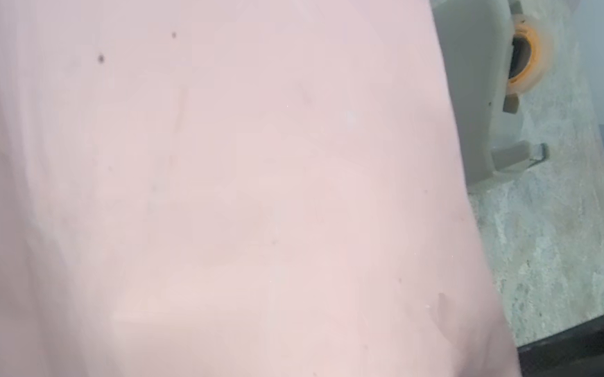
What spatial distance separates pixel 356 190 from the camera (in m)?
0.122

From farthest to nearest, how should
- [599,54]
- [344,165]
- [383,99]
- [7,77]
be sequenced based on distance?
[599,54], [383,99], [344,165], [7,77]

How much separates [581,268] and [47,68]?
0.516m

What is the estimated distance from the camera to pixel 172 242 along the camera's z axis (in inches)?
3.09

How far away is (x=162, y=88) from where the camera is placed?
0.084m

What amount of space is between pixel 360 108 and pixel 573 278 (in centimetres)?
41.2

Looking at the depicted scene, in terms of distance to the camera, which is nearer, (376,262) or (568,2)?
(376,262)

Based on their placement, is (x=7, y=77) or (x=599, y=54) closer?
(x=7, y=77)

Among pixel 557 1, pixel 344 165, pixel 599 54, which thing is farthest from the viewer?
pixel 599 54

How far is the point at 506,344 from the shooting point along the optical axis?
0.163m

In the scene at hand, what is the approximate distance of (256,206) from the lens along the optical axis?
0.095m

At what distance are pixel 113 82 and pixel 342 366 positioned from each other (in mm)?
74

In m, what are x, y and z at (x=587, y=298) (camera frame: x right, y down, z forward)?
(0.253, 0.099, 0.479)

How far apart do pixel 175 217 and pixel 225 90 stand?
0.029m

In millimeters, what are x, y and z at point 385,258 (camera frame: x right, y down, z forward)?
(20, 18, 126)

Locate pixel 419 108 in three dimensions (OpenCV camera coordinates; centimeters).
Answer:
(3.3, -2.1, 15.8)

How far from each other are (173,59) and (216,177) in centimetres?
2.2

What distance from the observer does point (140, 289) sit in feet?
0.241

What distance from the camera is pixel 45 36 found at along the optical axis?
0.234 ft

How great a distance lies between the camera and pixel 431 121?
162 millimetres

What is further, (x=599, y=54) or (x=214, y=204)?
(x=599, y=54)

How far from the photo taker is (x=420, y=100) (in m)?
0.161
